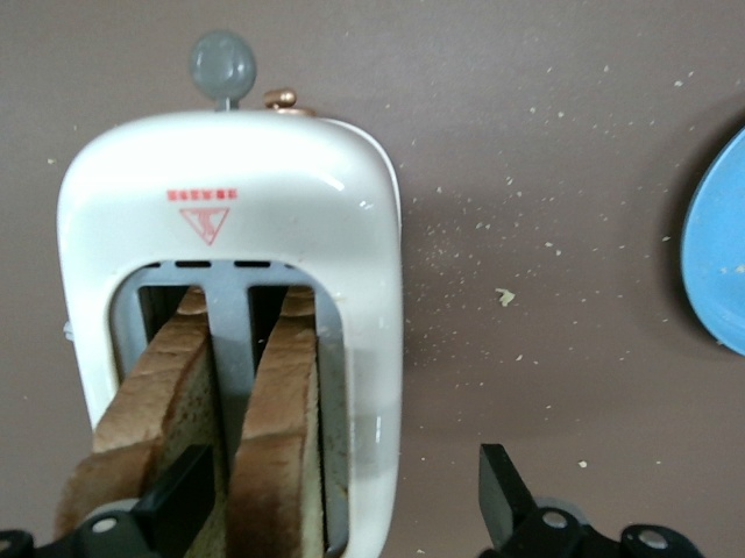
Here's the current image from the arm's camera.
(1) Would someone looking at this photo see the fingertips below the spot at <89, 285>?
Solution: Yes
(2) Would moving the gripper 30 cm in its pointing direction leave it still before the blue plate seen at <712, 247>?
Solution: No
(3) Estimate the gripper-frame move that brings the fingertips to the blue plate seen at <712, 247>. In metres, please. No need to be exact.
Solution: right: 0.25, then up: 0.07, then forward: 0.16
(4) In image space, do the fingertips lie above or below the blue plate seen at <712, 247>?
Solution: Below
